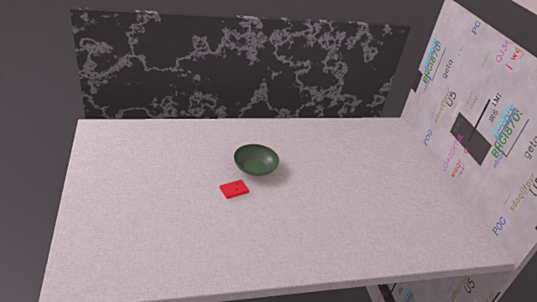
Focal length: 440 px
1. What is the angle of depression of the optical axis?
37°.
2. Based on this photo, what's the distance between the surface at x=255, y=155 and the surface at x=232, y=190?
171 mm.
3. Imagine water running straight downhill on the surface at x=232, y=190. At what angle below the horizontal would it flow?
3°.
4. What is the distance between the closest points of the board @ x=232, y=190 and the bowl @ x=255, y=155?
21 mm.
